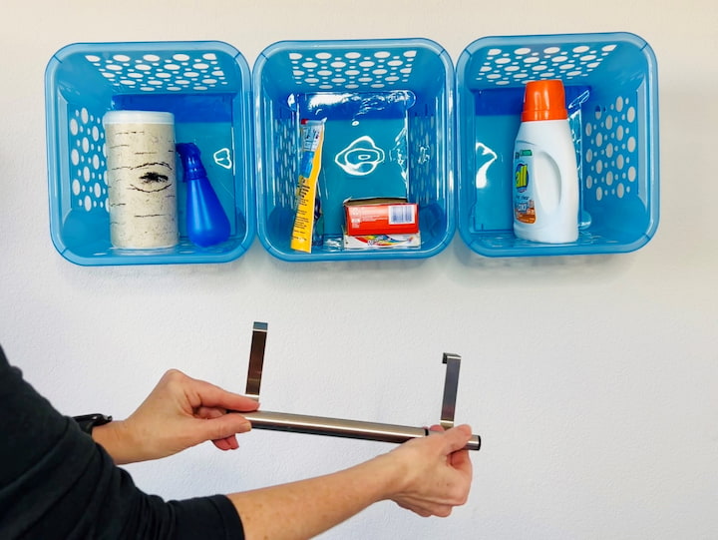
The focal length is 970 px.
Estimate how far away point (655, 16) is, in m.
1.426
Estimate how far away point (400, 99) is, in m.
1.418
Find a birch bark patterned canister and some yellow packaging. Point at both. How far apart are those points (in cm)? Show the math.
Birch bark patterned canister: pixel (141, 179), depth ≈ 131.8 cm
Yellow packaging: pixel (307, 183), depth ≈ 135.3 cm
Difference across the image ≈ 22.4 cm
Depth difference = 135.3 − 131.8 = 3.5 cm
Total distance = √(difference across the image² + depth difference²) = √(22.4² + 3.5²) = 22.7 cm
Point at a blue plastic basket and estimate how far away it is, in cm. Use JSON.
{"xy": [147, 87], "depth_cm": 138.8}
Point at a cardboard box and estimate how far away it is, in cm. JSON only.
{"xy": [381, 242], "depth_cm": 132.5}
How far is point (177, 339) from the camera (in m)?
1.465
